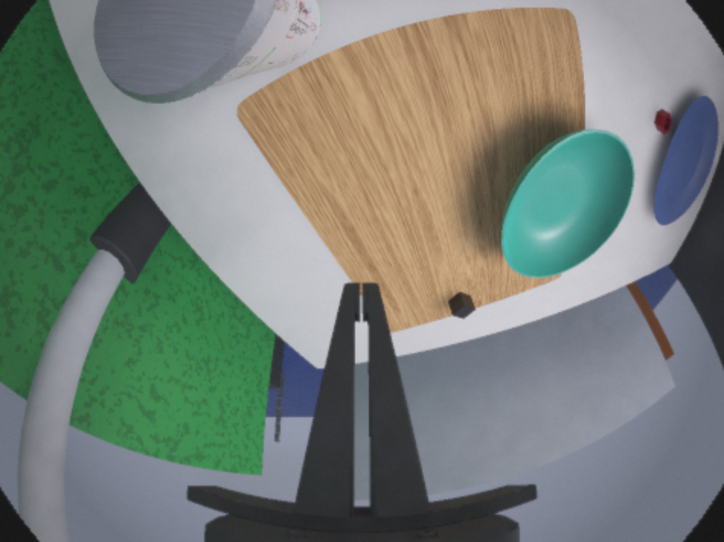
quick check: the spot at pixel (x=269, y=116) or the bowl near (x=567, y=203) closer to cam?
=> spot at pixel (x=269, y=116)
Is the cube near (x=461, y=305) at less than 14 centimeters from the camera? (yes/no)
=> no
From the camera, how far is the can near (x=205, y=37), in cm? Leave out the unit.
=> 3.9
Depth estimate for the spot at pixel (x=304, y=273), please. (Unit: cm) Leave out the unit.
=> 28.3
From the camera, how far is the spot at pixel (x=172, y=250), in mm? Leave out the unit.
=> 338
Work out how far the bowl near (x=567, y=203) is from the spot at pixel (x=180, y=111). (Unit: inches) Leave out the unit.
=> 14.7
